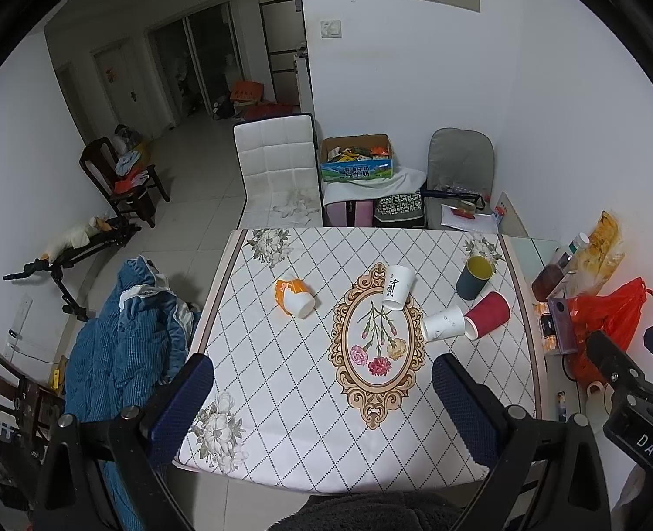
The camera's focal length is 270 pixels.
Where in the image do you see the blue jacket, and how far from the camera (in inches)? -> (119, 356), 30 inches
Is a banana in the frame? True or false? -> false
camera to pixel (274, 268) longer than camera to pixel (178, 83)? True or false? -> false
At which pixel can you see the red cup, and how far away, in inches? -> (488, 316), 20 inches
